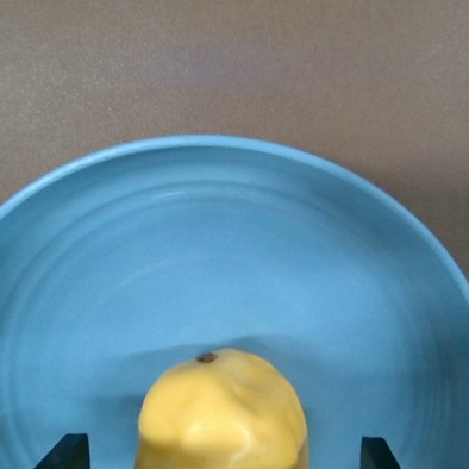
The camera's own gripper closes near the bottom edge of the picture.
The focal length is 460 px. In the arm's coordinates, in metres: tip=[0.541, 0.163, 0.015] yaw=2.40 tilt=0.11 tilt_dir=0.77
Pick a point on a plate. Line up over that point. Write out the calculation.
Plate: at (157, 252)
Going straight down, the gripper lands at: (229, 446)
Error right in the picture ≈ -0.024 m
Error up in the picture ≈ 0.068 m
Picture right, in the arm's axes = (cos(yaw), sin(yaw)) = (cos(2.40), sin(2.40)) = (-0.737, 0.675)
Picture up, in the arm's axes = (-sin(yaw), cos(yaw)) = (-0.675, -0.737)
Move = error right × picture right + error up × picture up = -0.024 × (-0.737, 0.675) + 0.068 × (-0.675, -0.737) = (-0.028, -0.066) m
Goal = tip + move = (0.541, 0.163) + (-0.028, -0.066) = (0.513, 0.097) m
Length of the move = √((-0.028)² + (-0.066)²) = 0.072 m
Lined up already (within 0.02 m)? 0.072 ≥ 0.02, so no
